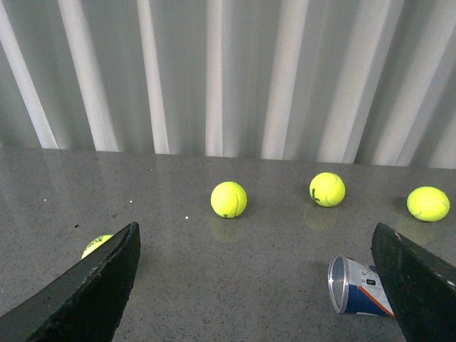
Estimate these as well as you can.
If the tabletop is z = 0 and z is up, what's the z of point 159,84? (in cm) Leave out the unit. 18.4
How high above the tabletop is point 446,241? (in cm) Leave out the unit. 0.0
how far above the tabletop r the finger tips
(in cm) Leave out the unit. 27.9
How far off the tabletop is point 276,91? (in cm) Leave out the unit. 17.9
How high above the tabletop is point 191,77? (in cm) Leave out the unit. 19.8
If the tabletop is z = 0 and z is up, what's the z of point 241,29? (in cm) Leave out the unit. 30.4
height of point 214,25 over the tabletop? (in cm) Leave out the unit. 30.9
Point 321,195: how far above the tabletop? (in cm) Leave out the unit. 3.4
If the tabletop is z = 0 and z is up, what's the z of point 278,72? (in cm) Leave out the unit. 22.3
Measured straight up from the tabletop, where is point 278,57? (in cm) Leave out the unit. 25.3
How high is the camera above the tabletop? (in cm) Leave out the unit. 34.9
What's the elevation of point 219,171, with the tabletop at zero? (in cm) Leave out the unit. 0.0
